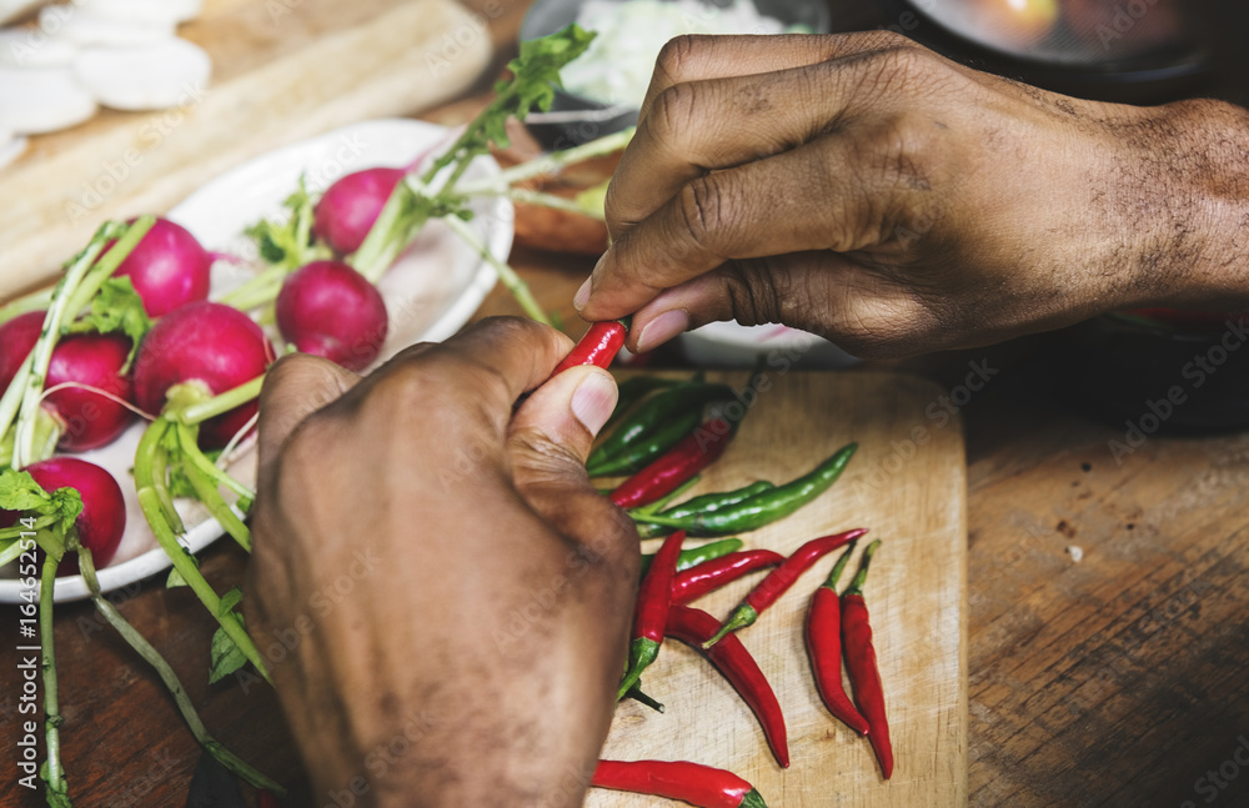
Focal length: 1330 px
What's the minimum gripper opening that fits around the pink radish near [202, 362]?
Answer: ~3.9 centimetres
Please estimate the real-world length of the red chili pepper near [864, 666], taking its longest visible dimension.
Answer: ~5.7 centimetres
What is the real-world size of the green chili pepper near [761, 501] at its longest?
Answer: ~6.2 centimetres
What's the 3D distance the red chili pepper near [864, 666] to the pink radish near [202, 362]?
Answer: ~19.9 centimetres
